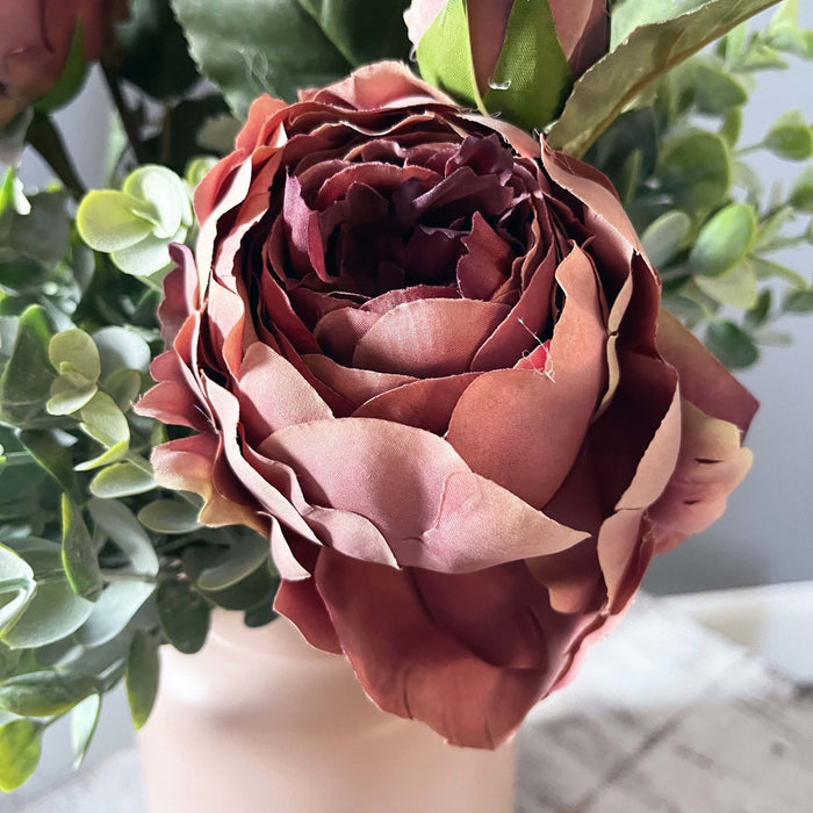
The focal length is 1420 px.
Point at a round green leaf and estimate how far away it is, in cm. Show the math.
Position in the image: (142, 677)
Edges: (137, 729), (143, 631)
Apparent size = sqrt((143 - 137)^2 + (729 - 631)^2) = 98 px
Physical size ≈ 2.3 cm
Distance = focal length * physical size / apparent size = 1420 * 2.3 / 98 = 33.3 cm
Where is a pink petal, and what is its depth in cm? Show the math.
Position in the image: (429, 337)
Edges: (353, 357), (504, 317)
Apparent size = sqrt((504 - 353)^2 + (357 - 317)^2) = 156 px
Physical size ≈ 2.8 cm
Distance = focal length * physical size / apparent size = 1420 * 2.8 / 156 = 25.5 cm
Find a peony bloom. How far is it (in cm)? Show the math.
Position in the image: (438, 393)
Edges: (271, 100), (573, 671)
Apparent size = sqrt((573 - 271)^2 + (671 - 100)^2) = 646 px
Physical size ≈ 12.2 cm
Distance = focal length * physical size / apparent size = 1420 * 12.2 / 646 = 26.8 cm
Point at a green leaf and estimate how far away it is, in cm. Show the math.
Position in the image: (79, 553)
Edges: (65, 494), (90, 599)
Apparent size = sqrt((90 - 65)^2 + (599 - 494)^2) = 108 px
Physical size ≈ 2.3 cm
Distance = focal length * physical size / apparent size = 1420 * 2.3 / 108 = 30.2 cm
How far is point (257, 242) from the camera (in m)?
0.273
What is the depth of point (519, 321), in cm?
25.3
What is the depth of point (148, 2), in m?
0.352
